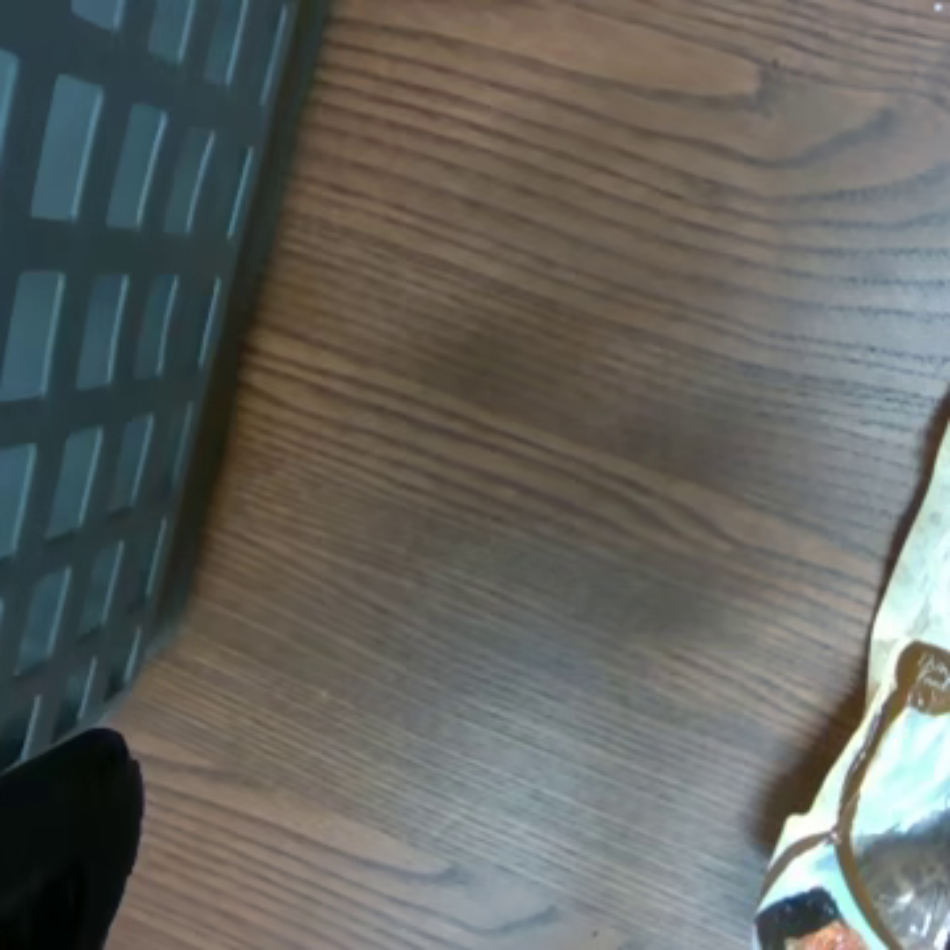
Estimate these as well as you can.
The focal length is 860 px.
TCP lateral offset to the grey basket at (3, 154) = 3.7 in left
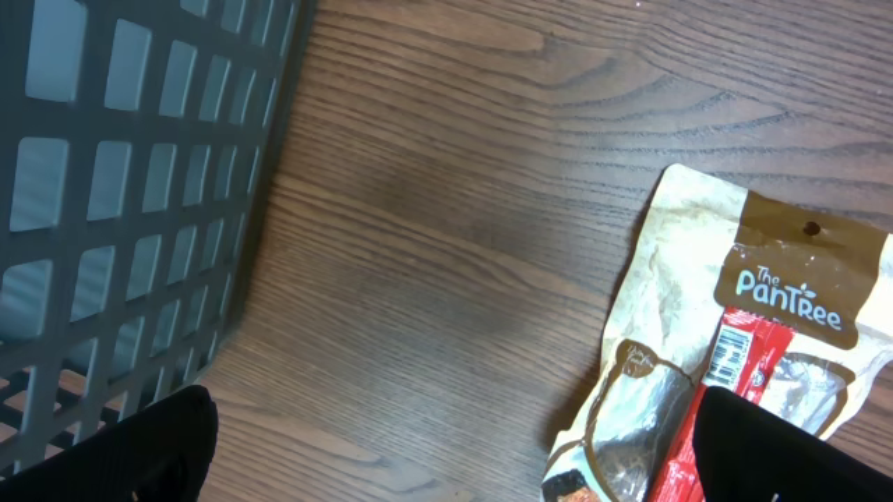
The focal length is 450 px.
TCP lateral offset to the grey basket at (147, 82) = 3.7 in left
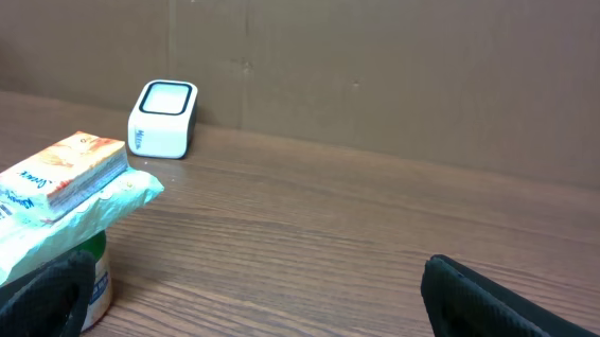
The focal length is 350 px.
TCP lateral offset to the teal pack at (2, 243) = 6.1 in left
